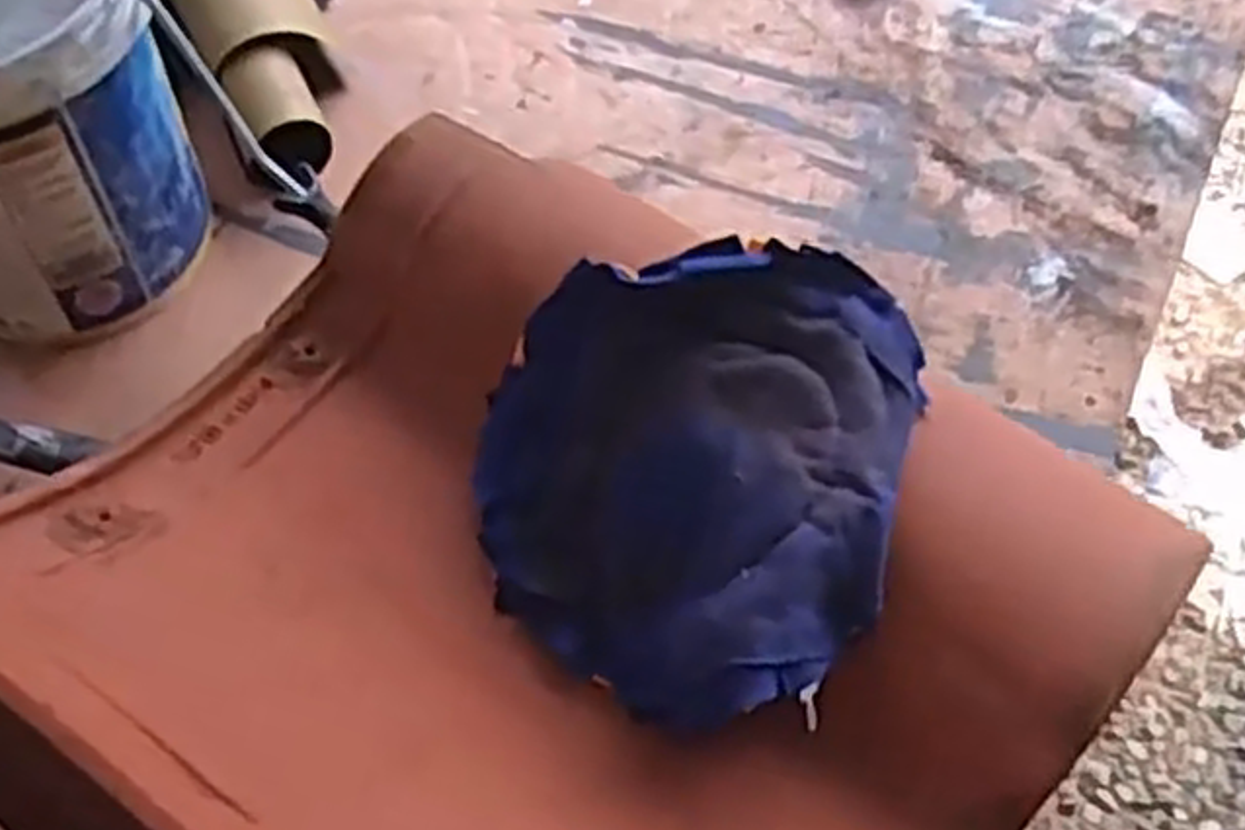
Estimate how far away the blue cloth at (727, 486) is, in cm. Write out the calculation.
Endpoints: (709, 241), (706, 734)
Real size ≈ 16.4 cm
Apparent size = √((709 − 706)² + (734 − 241)²) = 493 px
Focal length ≈ 1390 px
Distance = focal length × real size / apparent size = 1390 × 16.4 / 493 = 46.2 cm
